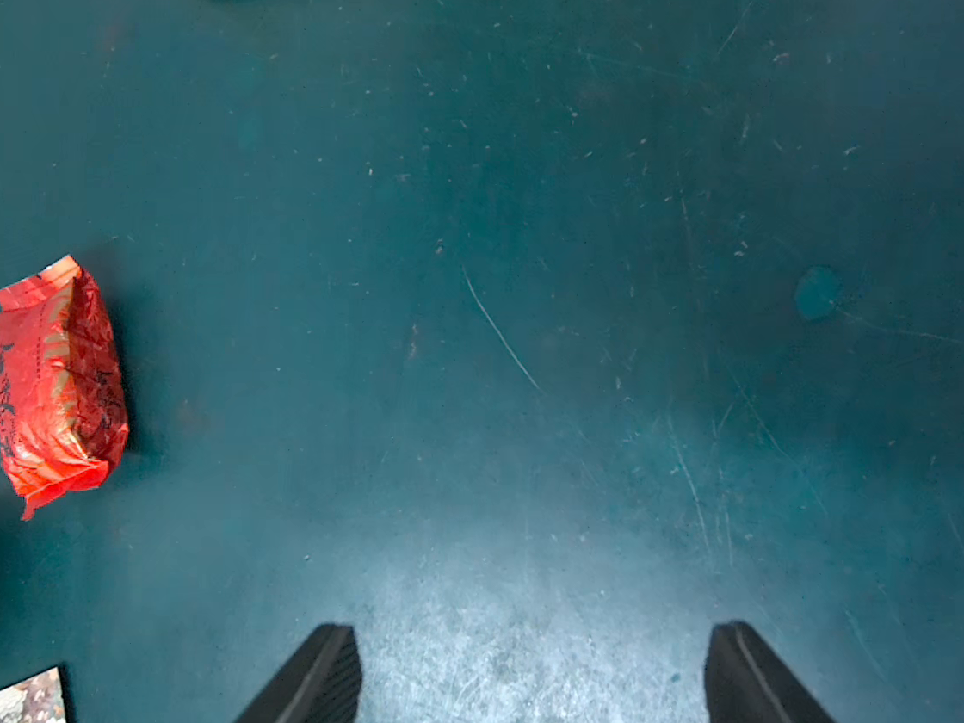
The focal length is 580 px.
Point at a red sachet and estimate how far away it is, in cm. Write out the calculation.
Position in the image: (55, 370)
Opposite edges: (37, 274), (73, 491)
Size in the image = sqrt((73 - 37)^2 + (491 - 274)^2) = 220 px
Real size ≈ 9.2 cm
Distance = focal length * real size / size in the image = 580 * 9.2 / 220 = 24.3 cm
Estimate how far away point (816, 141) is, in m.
0.185
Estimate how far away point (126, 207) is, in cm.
28.0
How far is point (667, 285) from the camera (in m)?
0.195
